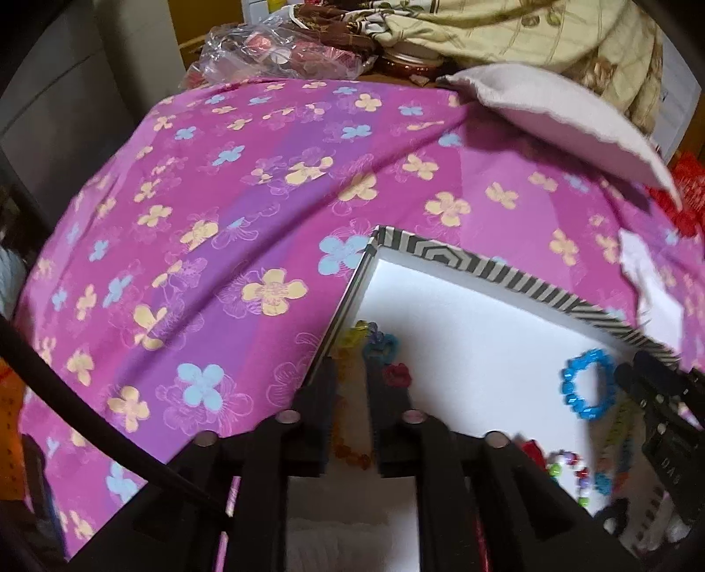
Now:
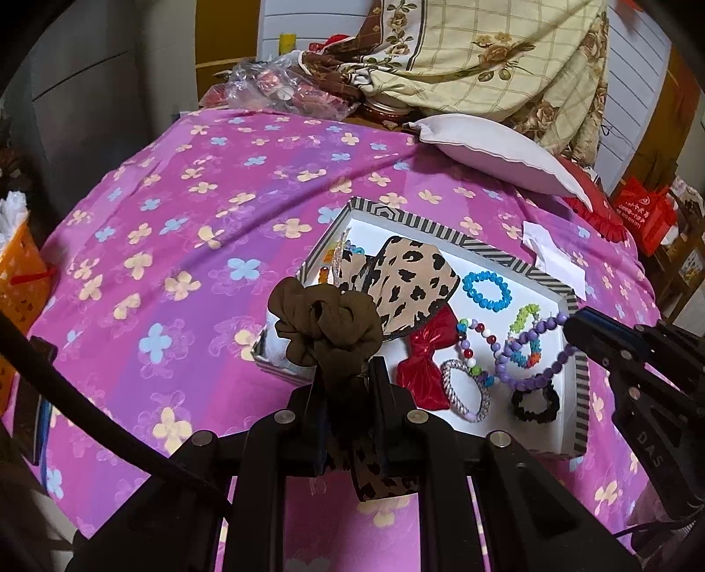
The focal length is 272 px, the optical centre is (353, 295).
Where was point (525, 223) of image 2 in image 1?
[622, 234]
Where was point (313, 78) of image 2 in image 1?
[312, 32]
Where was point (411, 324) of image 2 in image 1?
out of view
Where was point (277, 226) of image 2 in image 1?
[248, 288]
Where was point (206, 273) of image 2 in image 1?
[153, 389]
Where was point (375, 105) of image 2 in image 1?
[397, 57]
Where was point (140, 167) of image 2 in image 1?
[97, 189]
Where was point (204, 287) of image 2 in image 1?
[153, 416]
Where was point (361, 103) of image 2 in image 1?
[379, 55]
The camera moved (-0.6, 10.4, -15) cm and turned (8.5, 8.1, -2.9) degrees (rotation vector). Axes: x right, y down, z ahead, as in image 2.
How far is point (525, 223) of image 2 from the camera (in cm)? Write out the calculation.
Same point in image 1: (622, 234)
Lens distortion: too large to triangulate
Depth ≈ 40.6 cm
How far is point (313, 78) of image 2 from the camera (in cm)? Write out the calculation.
Same point in image 1: (312, 32)
Lens distortion: too large to triangulate
Depth ≈ 60.5 cm
